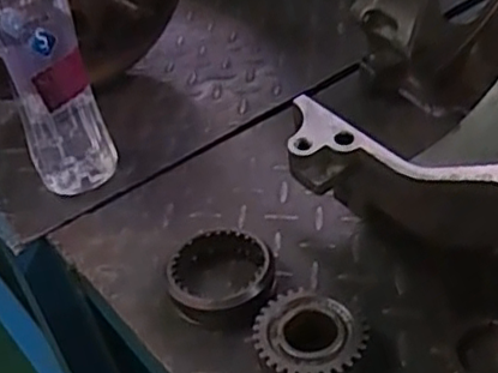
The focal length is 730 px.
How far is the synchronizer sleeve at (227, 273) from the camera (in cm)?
46.9
